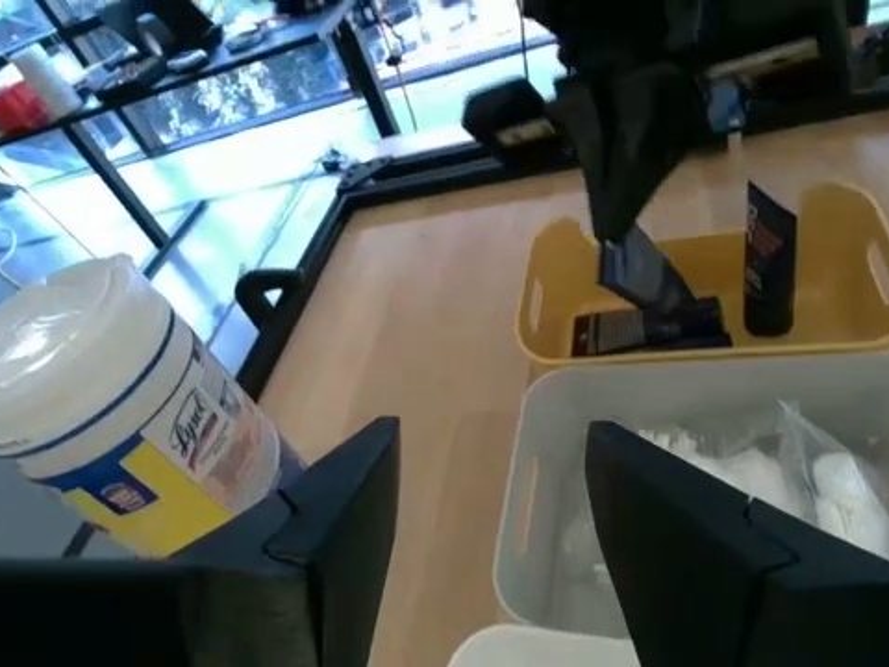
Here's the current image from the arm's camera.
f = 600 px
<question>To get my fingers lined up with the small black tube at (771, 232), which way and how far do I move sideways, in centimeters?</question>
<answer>18.3 right</answer>
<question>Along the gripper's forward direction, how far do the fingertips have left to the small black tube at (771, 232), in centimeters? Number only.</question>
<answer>25.0</answer>
